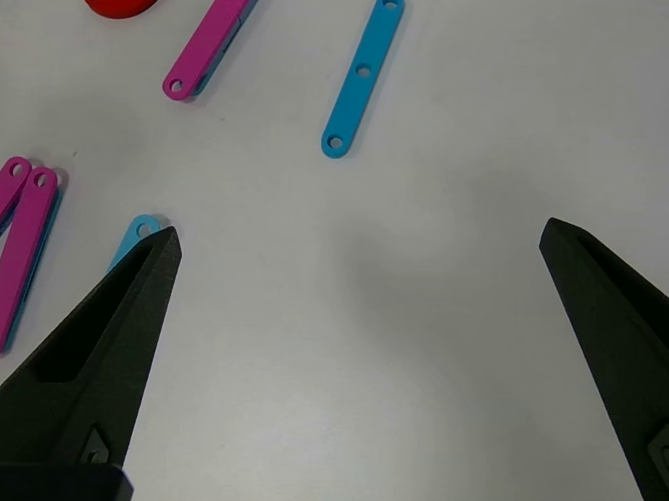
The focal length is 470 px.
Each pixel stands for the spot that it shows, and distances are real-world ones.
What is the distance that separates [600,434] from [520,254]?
0.106 metres

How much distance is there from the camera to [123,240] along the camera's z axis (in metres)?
0.290

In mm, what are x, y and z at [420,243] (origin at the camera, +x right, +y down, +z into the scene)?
(51, -4, 284)

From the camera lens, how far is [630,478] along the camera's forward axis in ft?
0.819

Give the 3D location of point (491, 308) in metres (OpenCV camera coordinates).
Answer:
(0.090, 0.033, 0.273)

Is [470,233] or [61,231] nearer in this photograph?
[470,233]

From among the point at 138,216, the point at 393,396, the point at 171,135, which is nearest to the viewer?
the point at 393,396

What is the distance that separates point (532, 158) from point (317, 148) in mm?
132

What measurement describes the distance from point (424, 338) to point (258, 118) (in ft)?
0.574

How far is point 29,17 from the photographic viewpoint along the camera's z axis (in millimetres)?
342

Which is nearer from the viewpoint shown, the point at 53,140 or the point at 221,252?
the point at 221,252

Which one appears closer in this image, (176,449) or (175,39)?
(176,449)

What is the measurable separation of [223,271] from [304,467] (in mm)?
125

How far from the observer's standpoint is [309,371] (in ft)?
0.903

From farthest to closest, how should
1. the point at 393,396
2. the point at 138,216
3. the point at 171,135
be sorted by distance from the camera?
the point at 171,135 > the point at 138,216 > the point at 393,396

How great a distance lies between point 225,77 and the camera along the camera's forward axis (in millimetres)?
317

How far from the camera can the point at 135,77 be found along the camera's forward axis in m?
0.324

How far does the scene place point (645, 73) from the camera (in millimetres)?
291

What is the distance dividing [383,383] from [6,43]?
359 millimetres

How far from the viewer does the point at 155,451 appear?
0.275m

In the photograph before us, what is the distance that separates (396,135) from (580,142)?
0.110m

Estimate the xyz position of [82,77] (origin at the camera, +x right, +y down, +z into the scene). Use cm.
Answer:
(-17.7, -12.2, 32.8)

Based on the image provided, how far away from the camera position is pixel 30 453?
6.7cm
